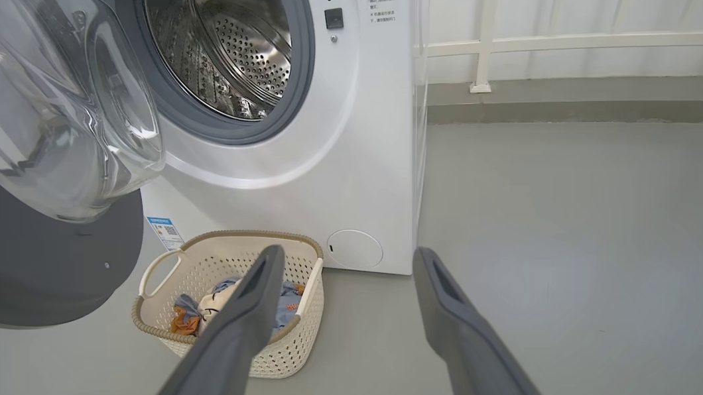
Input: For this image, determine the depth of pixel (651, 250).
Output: Its depth is about 0.617 m.
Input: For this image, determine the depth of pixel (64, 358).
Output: Its depth is about 0.562 m.
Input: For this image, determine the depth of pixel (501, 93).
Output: Its depth is about 1.127 m.
